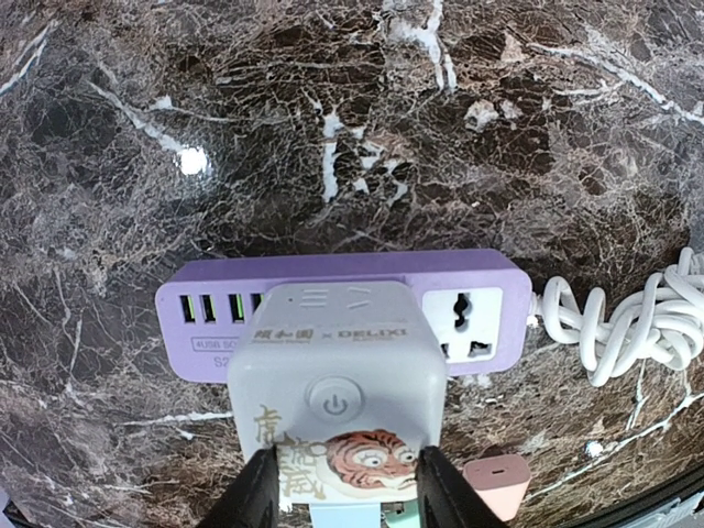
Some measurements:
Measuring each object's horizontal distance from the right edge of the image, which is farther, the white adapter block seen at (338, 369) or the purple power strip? the purple power strip
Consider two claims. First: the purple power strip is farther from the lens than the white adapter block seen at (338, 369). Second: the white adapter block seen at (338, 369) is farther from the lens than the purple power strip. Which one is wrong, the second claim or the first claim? the second claim
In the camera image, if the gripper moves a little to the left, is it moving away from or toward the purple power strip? toward
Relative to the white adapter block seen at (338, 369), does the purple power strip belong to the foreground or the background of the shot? the background
